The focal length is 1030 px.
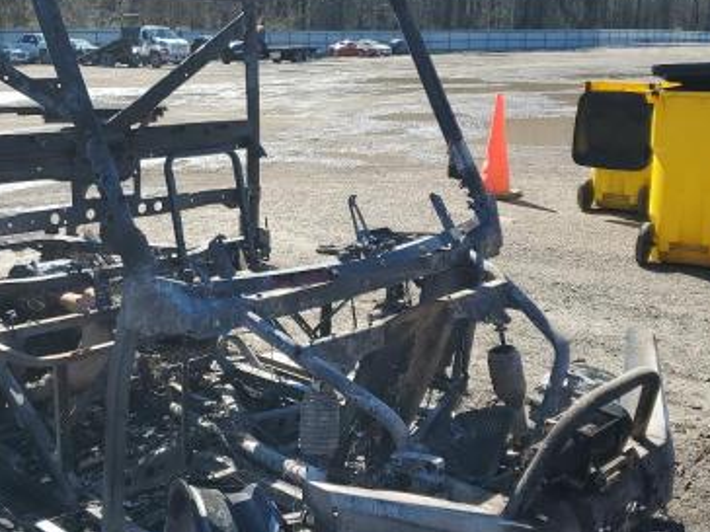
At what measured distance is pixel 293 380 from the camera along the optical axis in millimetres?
5140

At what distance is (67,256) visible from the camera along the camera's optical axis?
5.96 meters

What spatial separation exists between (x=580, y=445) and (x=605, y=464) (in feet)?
0.90

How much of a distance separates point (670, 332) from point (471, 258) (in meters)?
3.47

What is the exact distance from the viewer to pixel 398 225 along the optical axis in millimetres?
10082

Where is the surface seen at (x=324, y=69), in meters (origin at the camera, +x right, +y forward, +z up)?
(-1.26, 42.38, 7.96)

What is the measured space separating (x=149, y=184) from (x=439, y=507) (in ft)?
35.1

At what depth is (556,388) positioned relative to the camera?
3867 millimetres

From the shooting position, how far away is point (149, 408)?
5.00m

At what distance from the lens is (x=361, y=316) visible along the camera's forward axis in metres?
7.07

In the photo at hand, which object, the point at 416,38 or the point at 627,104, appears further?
the point at 627,104

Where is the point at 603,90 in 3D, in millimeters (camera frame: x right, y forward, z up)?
(2442, 10584, 1727)

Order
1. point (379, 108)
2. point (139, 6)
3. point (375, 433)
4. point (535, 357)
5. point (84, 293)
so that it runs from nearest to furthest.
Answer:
point (375, 433)
point (84, 293)
point (535, 357)
point (379, 108)
point (139, 6)

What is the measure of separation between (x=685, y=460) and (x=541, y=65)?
43.5 metres

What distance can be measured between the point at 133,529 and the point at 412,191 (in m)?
8.72

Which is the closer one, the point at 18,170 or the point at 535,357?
the point at 18,170

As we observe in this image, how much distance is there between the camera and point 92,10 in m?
63.7

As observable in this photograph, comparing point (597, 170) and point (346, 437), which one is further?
point (597, 170)

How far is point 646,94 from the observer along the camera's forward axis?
10.2 meters

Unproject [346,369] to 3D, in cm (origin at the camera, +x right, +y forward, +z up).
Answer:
(-3, 346, -35)

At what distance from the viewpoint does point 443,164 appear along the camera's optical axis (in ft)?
47.8

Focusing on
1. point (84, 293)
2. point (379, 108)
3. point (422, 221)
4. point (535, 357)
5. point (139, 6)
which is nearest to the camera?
point (84, 293)

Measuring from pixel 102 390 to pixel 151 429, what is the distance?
471 millimetres
